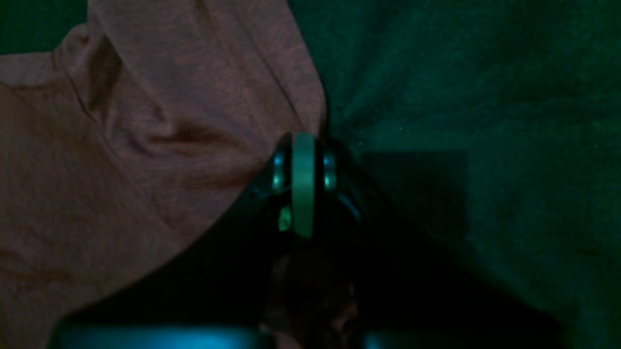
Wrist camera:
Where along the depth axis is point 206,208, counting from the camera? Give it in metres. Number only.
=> 0.124
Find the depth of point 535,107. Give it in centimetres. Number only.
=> 9.5
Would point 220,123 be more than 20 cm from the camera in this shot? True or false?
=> false
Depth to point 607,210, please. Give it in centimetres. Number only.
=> 9.7
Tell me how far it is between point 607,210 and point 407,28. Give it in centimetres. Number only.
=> 10.0
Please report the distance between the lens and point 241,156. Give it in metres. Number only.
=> 0.117
